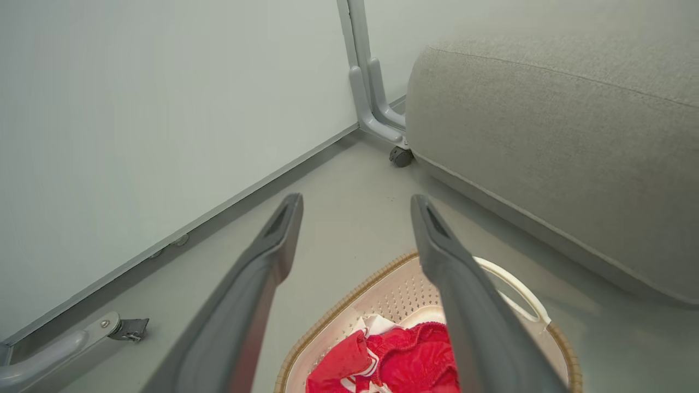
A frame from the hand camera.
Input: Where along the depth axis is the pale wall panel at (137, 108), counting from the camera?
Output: 46.0 centimetres
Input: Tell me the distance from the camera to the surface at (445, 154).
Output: 50.9 centimetres
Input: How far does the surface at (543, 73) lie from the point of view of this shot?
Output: 33.5 centimetres
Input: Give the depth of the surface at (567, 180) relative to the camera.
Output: 34.6 centimetres
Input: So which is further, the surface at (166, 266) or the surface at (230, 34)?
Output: the surface at (166, 266)
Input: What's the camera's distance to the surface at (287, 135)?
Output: 67.6 centimetres
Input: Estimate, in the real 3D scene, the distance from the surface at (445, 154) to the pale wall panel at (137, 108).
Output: 56.4 centimetres
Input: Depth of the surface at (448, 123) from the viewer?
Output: 46.8 centimetres
